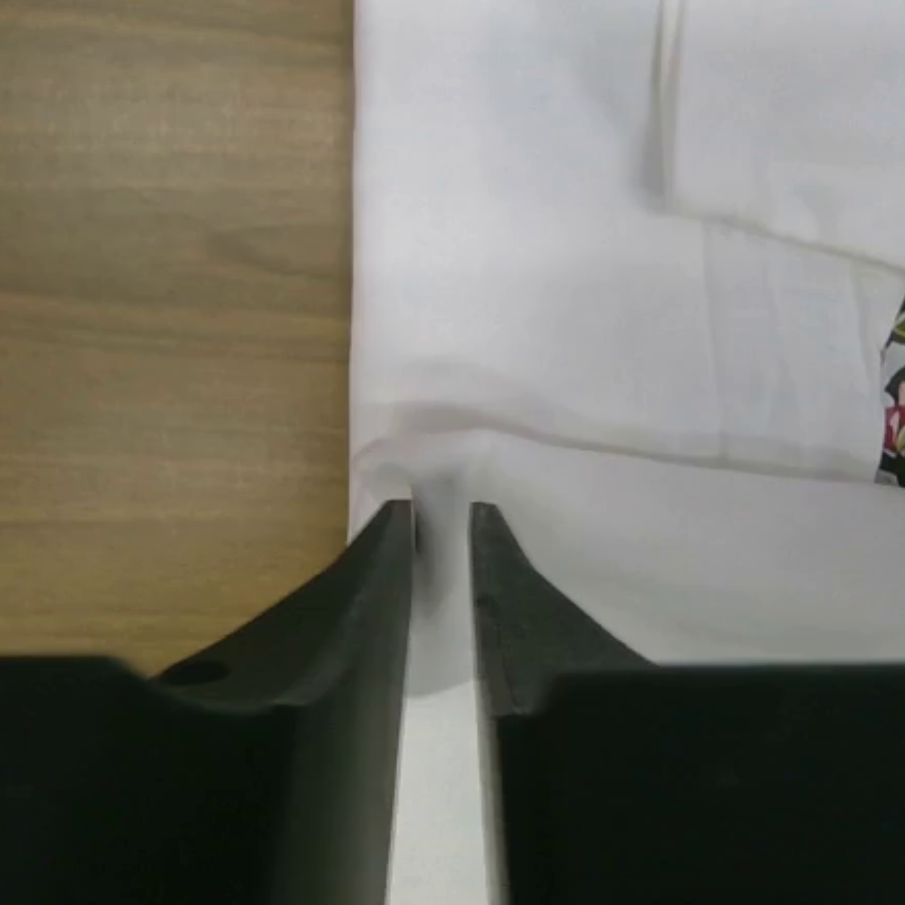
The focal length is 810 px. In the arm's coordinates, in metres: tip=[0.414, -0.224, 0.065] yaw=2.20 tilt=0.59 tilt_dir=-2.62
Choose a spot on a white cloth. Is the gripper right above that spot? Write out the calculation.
White cloth: pixel (897, 87)
Where the gripper would land: (436, 477)
Gap right in the image ~ 0.096 m
Gap up in the image ~ 0.078 m
Image right, in the arm's axes = (cos(yaw), sin(yaw)) = (cos(2.20), sin(2.20)) = (-0.589, 0.808)
Image up, in the arm's axes = (-sin(yaw), cos(yaw)) = (-0.808, -0.589)
Move = gap right * image right + gap up * image up = 0.096 * (-0.589, 0.808) + 0.078 * (-0.808, -0.589) = (-0.120, 0.032) m
Target = tip + move = (0.414, -0.224) + (-0.120, 0.032) = (0.294, -0.192) m
Length of the move = sqrt((-0.120)**2 + 0.032**2) = 0.124 m
Lined up (within 0.02 m)? 0.124 >= 0.02, so no
